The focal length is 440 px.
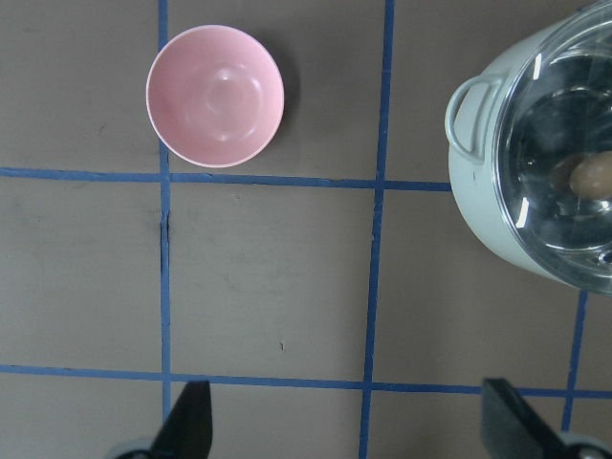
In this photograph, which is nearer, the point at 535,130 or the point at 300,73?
the point at 535,130

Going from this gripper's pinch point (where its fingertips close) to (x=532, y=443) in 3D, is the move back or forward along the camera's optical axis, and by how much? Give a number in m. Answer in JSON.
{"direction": "back", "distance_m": 0.049}

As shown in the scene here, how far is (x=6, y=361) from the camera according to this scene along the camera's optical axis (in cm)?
53.1

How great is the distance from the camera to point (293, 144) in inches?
19.15

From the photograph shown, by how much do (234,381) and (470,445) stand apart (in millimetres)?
294

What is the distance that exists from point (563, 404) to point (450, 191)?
28.8cm

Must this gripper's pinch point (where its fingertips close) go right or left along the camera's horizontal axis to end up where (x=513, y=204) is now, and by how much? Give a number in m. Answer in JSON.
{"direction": "right", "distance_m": 0.155}

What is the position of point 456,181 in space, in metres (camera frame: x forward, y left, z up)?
(0.437, -0.145, 0.047)

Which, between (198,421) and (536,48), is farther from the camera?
(536,48)

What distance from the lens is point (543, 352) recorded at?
0.512 m

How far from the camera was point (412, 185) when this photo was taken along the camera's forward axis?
0.489 metres

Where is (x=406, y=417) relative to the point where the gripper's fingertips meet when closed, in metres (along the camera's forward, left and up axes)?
(0.367, -0.104, -0.167)

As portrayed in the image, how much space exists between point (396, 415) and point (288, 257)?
0.755ft

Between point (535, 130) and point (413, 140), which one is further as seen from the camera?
point (413, 140)

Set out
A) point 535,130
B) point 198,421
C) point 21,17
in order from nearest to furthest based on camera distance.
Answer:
point 198,421 < point 535,130 < point 21,17

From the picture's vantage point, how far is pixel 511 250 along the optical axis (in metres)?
0.399

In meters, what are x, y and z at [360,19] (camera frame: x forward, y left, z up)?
(0.466, -0.053, 0.221)

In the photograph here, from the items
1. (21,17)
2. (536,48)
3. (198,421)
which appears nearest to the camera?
(198,421)

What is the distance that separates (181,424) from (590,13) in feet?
1.304

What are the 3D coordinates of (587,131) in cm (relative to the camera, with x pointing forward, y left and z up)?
(43.5, -27.4, 9.6)

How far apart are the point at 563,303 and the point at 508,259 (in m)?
0.121

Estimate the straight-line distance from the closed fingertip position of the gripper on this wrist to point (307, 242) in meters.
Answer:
0.344

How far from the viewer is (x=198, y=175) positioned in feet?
1.618

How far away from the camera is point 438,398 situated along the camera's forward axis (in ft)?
1.717

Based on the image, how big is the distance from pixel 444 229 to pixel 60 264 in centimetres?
44.1

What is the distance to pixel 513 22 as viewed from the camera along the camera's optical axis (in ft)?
1.517

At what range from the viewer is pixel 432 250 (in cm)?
49.9
